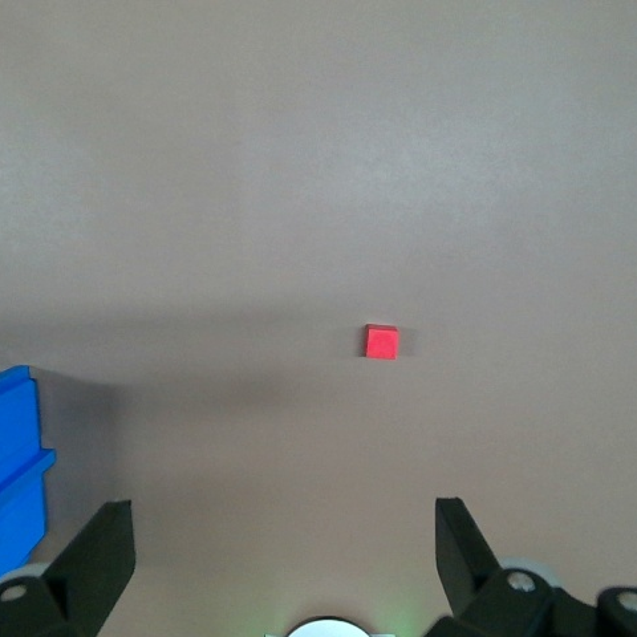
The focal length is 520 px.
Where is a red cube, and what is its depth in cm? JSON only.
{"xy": [382, 337], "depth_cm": 61.6}
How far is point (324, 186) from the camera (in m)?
0.617
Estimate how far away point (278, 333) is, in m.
0.651
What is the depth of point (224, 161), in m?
0.615
